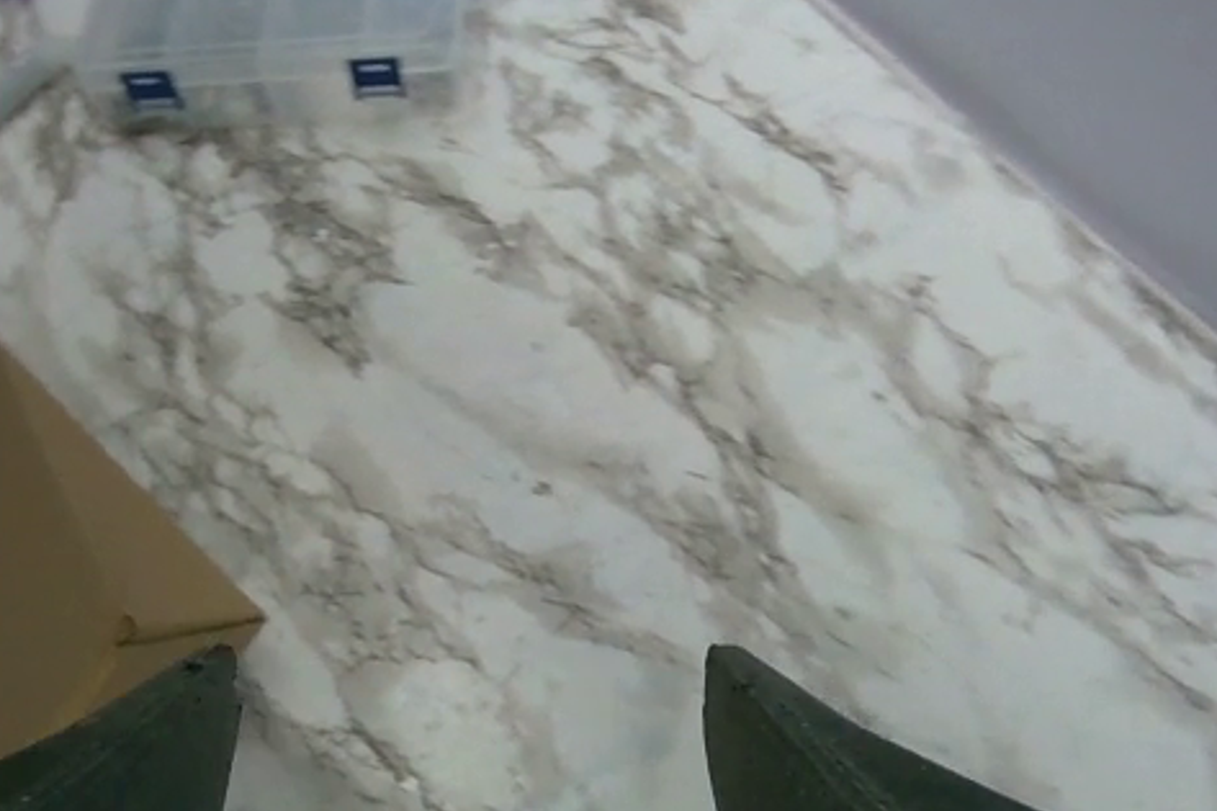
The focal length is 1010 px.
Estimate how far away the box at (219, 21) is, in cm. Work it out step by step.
Real span ≈ 19.9 cm
Edge pixels: (88, 21), (461, 21)
Span in the image = 461 − 88 = 373 px
Distance = focal length × real span / span in the image = 1010 × 19.9 / 373 = 53.9 cm
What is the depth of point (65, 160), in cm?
54.3
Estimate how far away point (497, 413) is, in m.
0.447
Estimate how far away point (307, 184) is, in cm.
52.0
